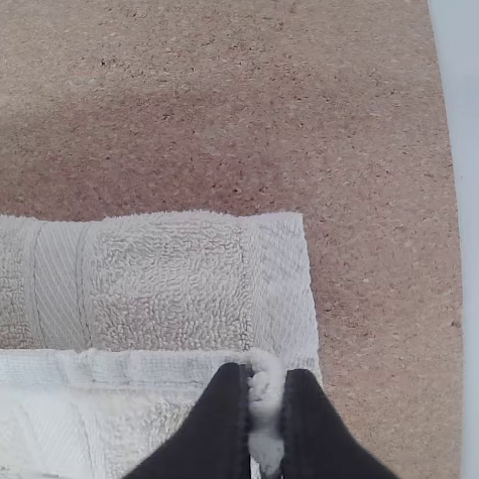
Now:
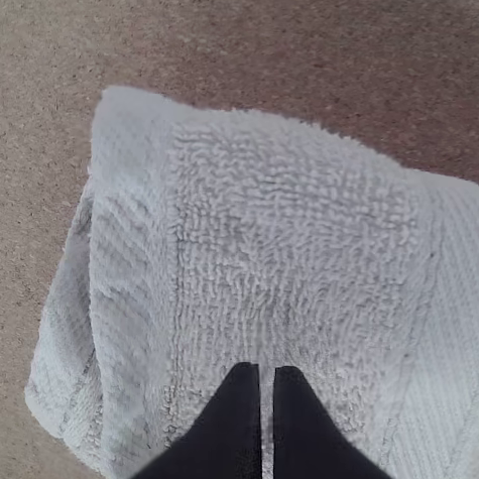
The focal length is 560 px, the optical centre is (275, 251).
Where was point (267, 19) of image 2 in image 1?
out of view
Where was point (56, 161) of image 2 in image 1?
out of view
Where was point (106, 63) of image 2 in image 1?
out of view
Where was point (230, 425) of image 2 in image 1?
on the gripper
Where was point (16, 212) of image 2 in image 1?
out of view
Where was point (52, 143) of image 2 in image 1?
out of view
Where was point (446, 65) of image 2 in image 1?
out of view
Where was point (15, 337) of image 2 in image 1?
out of view
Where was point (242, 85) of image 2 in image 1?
out of view
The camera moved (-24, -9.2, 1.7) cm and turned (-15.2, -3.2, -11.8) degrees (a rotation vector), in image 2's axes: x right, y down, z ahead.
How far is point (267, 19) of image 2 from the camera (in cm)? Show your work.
Same point in image 1: out of view, so can't triangulate
Depth: about 14.5 cm
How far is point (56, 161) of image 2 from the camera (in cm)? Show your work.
Same point in image 1: out of view, so can't triangulate
Depth: about 14.3 cm
